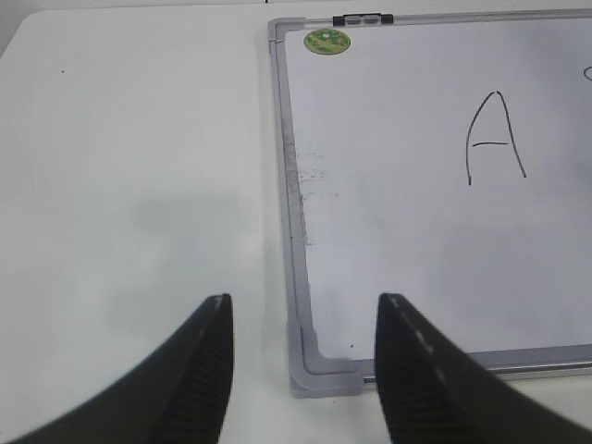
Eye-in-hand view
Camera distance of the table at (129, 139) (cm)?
44.7

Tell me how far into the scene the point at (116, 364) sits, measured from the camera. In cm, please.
30.9

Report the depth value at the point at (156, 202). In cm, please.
39.7

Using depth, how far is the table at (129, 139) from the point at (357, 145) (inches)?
8.7

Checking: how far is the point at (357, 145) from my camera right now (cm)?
42.9

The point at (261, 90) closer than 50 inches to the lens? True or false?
True

